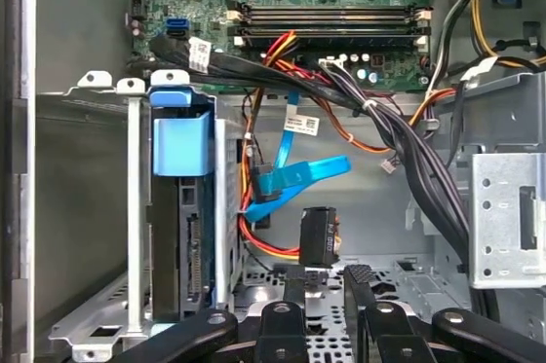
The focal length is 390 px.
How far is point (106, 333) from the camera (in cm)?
18.1
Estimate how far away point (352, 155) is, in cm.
33.2
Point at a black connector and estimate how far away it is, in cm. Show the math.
Pixel: (318, 225)
Opposite edges: (318, 207), (318, 267)
Apparent span = 267 - 207 = 60 px
Physical span ≈ 2.9 cm
Distance from the camera = focal length · physical span / apparent span = 390 · 2.9 / 60 = 18.9 cm
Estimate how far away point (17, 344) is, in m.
0.160
